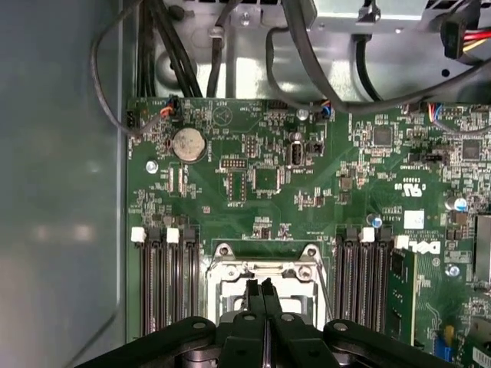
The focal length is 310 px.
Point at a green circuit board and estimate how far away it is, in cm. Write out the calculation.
Pixel: (268, 180)
Endpoints: (127, 217), (474, 231)
Apparent size = √((474 - 127)² + (231 - 217)²) = 347 px
Physical size ≈ 22.5 cm
Distance from the camera = focal length × physical size / apparent size = 310 × 22.5 / 347 = 20.1 cm
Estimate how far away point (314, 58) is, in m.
0.13
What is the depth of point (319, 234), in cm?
19.5
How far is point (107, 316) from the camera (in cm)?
17.4
